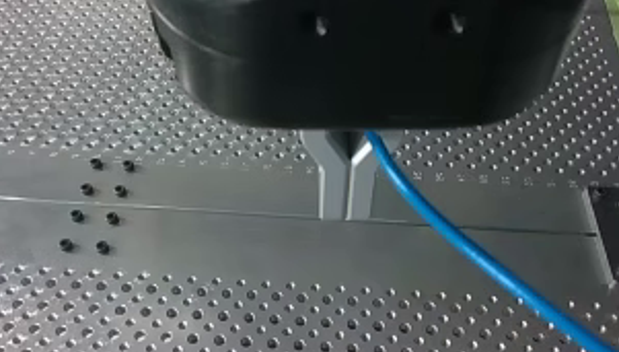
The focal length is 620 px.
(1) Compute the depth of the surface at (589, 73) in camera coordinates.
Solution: About 68 cm
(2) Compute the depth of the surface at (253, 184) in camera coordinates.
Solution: About 57 cm
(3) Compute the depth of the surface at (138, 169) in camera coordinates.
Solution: About 57 cm
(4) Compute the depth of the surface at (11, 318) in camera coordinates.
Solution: About 47 cm
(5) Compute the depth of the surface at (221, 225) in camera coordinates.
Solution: About 53 cm
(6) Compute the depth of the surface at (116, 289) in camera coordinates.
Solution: About 49 cm
